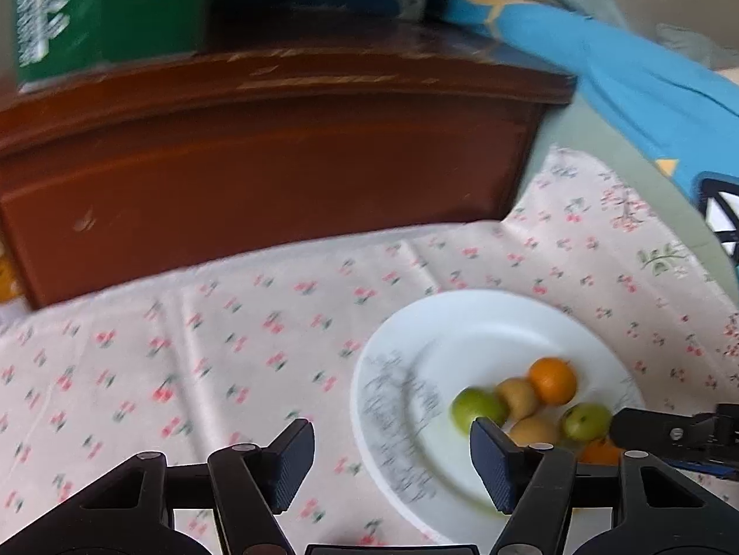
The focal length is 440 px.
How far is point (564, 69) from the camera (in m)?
0.323
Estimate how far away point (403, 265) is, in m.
0.353
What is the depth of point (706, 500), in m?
0.065
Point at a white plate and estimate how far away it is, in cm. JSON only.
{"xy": [449, 342], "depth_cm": 30.1}
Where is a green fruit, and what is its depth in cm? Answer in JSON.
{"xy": [475, 402], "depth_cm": 23.8}
